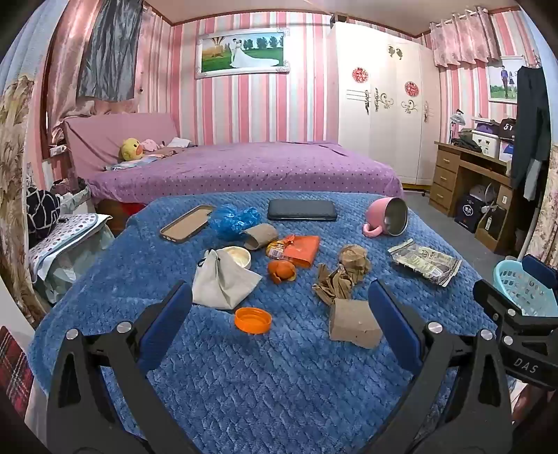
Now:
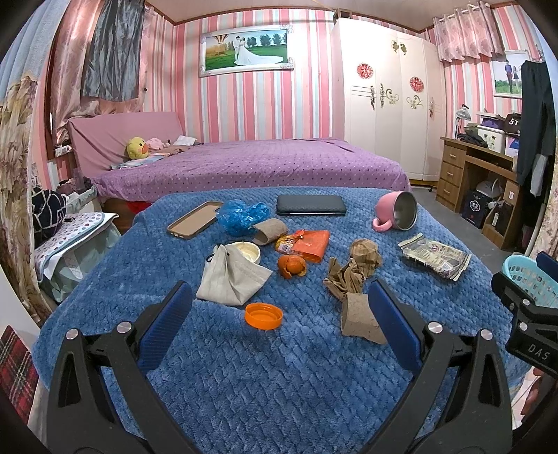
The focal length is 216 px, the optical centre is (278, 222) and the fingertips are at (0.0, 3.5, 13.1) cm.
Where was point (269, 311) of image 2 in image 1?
[258, 315]
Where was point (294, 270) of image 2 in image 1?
[283, 275]
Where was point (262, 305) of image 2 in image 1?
[251, 309]
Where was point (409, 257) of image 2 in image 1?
[399, 263]
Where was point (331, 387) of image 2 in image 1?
[319, 391]
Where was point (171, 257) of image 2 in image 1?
[163, 261]
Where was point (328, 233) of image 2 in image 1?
[319, 238]
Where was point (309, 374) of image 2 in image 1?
[297, 377]
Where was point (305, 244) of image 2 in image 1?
[296, 250]
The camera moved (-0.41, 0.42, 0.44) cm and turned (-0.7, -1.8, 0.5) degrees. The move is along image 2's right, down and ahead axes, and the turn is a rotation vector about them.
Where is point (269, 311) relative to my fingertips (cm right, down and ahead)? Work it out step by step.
In image 1: (258, 315)
Lens distortion: small
Corrected for the turn = (258, 315) rotated by (0.7, 1.8, -0.5) degrees = (266, 312)
Disparity in x = 266 - 269 = -3 px, too small to triangulate
Depth ≈ 22.3 cm
Right of the camera ≈ -1.1 cm
Down from the camera ≈ 9.8 cm
From the fingertips = (right, down, depth) - fingertips = (-1.1, 9.8, 22.3) - (0.0, 3.5, 13.1) = (-1.1, 6.3, 9.2) cm
Would closing now pinch that exact spot? no
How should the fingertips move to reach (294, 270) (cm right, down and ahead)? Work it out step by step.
In image 1: (283, 275)
Lens distortion: small
Corrected for the turn = (283, 275) rotated by (0.7, 1.8, -0.5) degrees = (290, 272)
Disparity in x = 290 - 294 = -4 px, too small to triangulate
Depth ≈ 28.1 cm
Right of the camera = (x - centre x) · depth / focal length = (294 - 278) · 28.1 / 216 = 2.1 cm
Down from the camera = (y - centre y) · depth / focal length = (270 - 222) · 28.1 / 216 = 6.2 cm
From the fingertips = (right, down, depth) - fingertips = (2.1, 6.2, 28.1) - (0.0, 3.5, 13.1) = (2.1, 2.7, 15.0) cm
Would closing now pinch that exact spot? no
